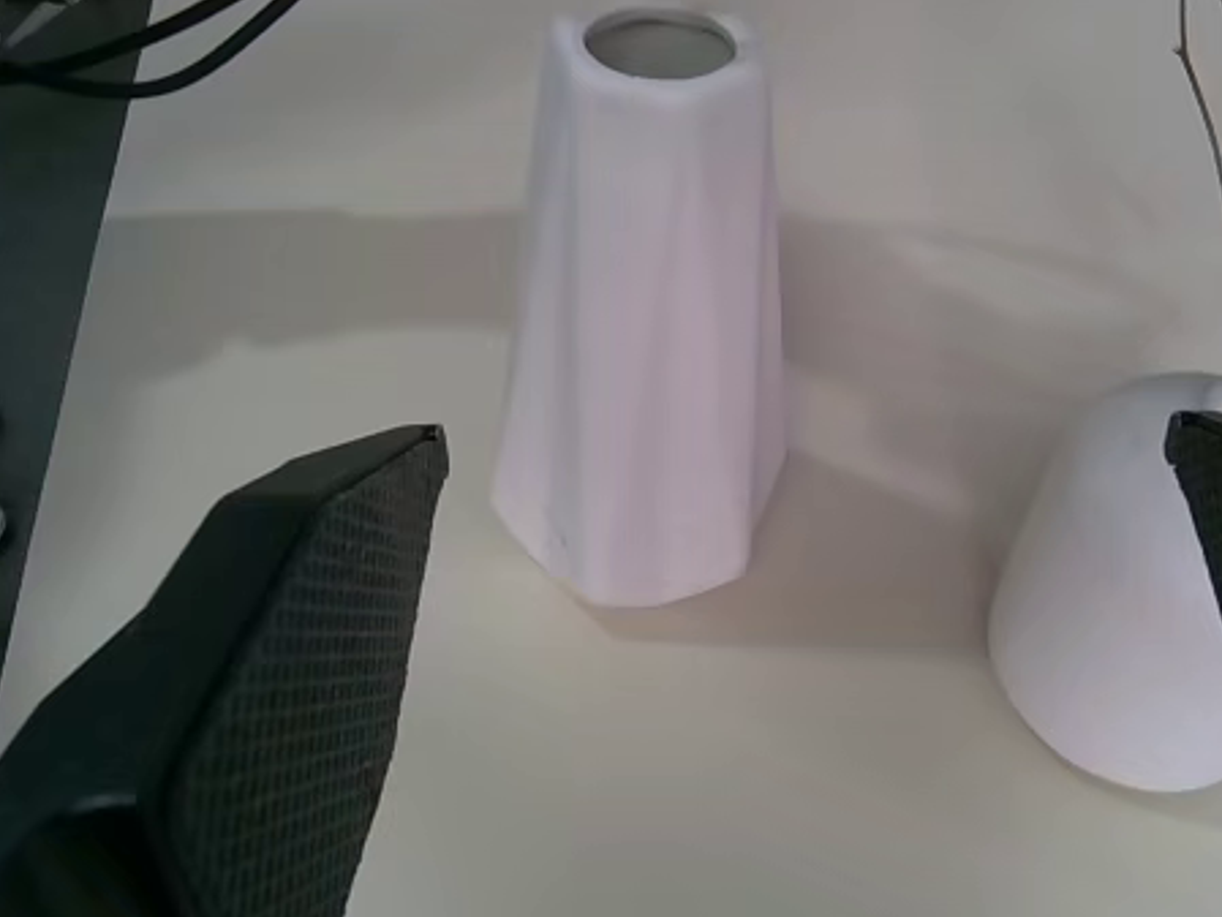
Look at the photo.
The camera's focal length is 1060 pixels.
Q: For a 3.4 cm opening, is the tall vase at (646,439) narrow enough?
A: No.
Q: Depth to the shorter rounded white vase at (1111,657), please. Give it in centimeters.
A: Looks like 25.2 cm.
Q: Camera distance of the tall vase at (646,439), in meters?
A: It's about 0.259 m away.
